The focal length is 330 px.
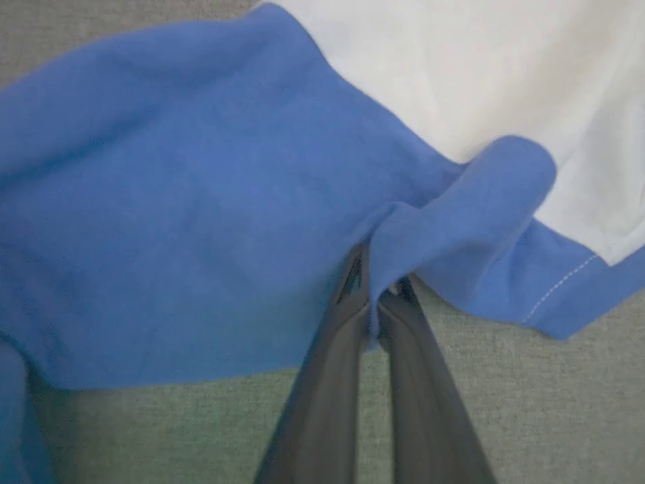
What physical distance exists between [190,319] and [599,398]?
0.536 ft

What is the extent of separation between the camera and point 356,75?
133 millimetres

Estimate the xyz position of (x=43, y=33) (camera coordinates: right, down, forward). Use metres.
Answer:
(-0.112, -0.084, 0.136)

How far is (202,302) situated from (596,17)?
214 millimetres

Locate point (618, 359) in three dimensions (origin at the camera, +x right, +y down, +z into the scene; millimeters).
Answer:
(123, 50, 123)

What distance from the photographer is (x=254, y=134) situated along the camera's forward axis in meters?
0.136

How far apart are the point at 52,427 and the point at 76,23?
153 millimetres

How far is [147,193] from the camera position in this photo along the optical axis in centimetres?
13.1

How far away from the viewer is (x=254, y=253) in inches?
5.01

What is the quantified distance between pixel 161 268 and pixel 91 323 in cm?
2.8

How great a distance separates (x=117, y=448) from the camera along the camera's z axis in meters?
0.118

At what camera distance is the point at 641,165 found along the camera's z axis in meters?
0.124

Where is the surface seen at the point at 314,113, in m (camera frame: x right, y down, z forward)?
(-0.003, -0.053, 0.134)

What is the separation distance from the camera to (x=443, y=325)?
11.9 cm

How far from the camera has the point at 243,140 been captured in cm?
13.6

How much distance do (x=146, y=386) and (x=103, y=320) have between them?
2.7 cm

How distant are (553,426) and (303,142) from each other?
0.499 ft

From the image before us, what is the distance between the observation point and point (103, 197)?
0.409 feet
